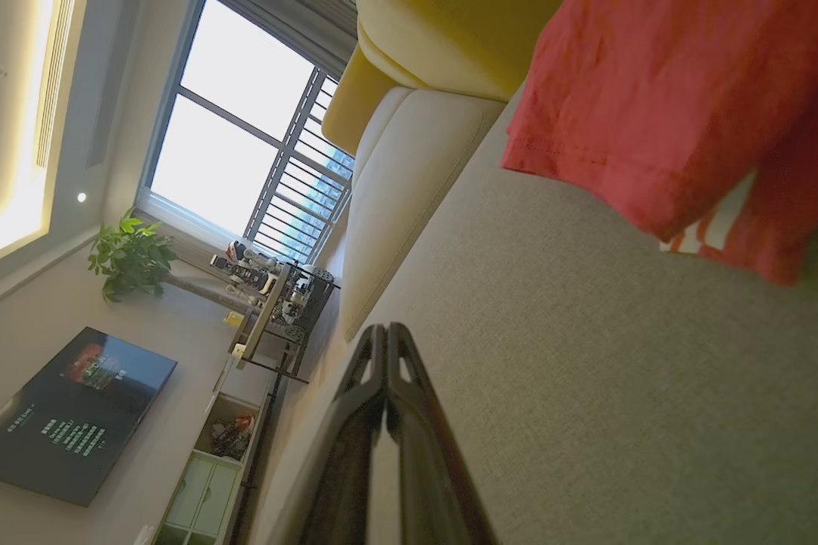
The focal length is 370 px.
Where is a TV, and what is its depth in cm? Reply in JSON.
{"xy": [48, 445], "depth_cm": 213.2}
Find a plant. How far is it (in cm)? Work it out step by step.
Location: (132, 254)
Opposite edges: (101, 273), (170, 240)
Span in the image = √((170 − 101)² + (273 − 240)²) = 76 px
Physical span ≈ 67.2 cm
Depth = focal length × physical span / span in the image = 370 × 67.2 / 76 = 327.2 cm
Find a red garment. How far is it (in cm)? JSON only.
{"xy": [681, 93], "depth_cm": 11.7}
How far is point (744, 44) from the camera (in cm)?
10.1
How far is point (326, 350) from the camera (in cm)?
239.5
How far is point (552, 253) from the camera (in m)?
0.221
